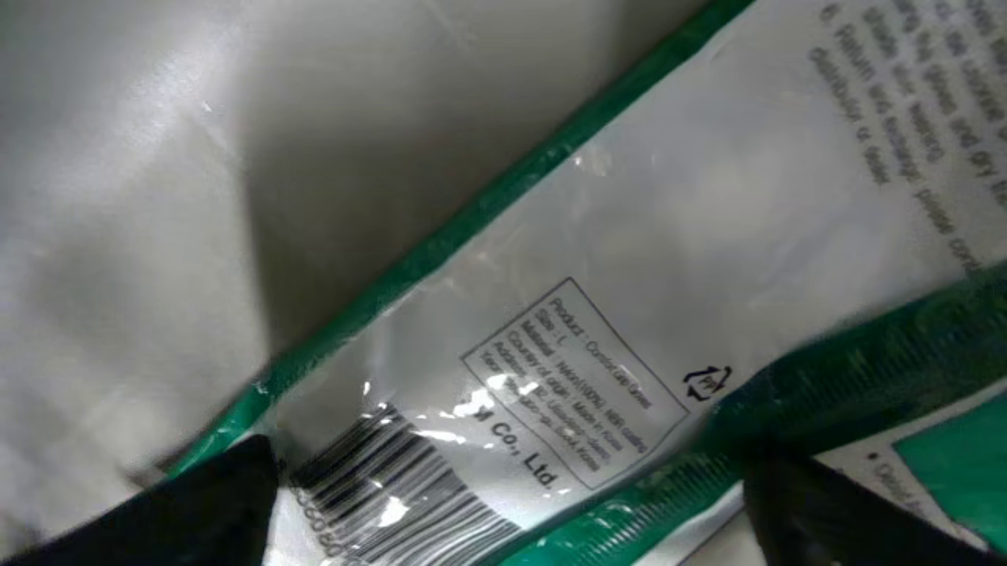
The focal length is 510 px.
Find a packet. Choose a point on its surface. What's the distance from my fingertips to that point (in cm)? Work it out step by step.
Where the fingertips would meet: at (502, 464), depth ≈ 9.5 cm
Packet: at (763, 195), depth ≈ 7.0 cm
Ahead = object depth - fingertip depth = 7.0 - 9.5 = -2.5 cm
Right of the fingertips ≈ 3.6 cm
Down from the fingertips ≈ -4.6 cm
Distance = sqrt(ahead^2 + right^2 + down^2) = sqrt((-2.5)^2 + 3.6^2 + (-4.6)^2) = 6.4 cm
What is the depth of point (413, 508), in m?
0.09
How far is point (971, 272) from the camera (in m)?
0.07
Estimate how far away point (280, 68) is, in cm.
7.3
